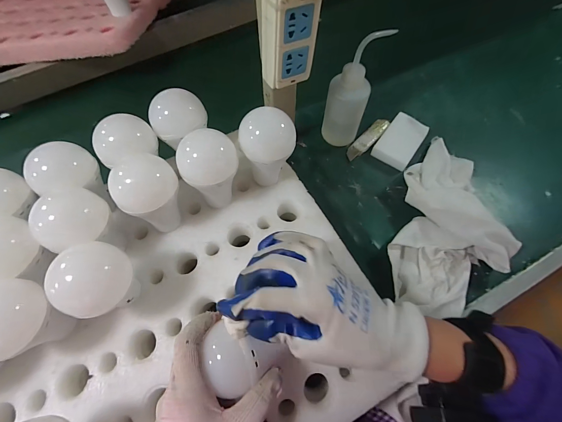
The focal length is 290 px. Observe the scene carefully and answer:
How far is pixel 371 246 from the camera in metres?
0.427

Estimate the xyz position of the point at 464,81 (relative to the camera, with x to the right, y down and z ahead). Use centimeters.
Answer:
(37.9, -26.7, 59.6)

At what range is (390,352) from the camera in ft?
0.701

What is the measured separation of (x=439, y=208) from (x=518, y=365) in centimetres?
21.1

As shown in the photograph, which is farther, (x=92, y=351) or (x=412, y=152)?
(x=412, y=152)

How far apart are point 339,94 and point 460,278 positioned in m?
0.310

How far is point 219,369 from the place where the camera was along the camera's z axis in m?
0.242

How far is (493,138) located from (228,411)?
0.582 metres

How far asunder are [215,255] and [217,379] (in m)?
0.139

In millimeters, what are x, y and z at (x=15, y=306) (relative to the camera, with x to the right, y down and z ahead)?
(-228, 82, 248)

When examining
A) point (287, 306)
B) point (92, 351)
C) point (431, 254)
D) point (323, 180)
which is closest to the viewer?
point (287, 306)

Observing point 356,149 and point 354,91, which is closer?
point 354,91

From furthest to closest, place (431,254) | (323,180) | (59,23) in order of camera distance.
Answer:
1. (59,23)
2. (323,180)
3. (431,254)

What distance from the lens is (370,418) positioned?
401mm

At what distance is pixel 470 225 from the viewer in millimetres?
377

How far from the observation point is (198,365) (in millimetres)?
233

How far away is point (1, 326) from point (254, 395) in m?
0.218

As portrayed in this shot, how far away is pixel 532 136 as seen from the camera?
52.1 cm

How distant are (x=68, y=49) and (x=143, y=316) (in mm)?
494

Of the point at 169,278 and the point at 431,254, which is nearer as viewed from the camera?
the point at 169,278

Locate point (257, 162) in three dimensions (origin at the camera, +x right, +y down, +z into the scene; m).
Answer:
(-0.027, -0.055, 0.327)

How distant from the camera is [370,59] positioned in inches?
23.89

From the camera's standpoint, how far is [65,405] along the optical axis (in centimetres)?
28.1
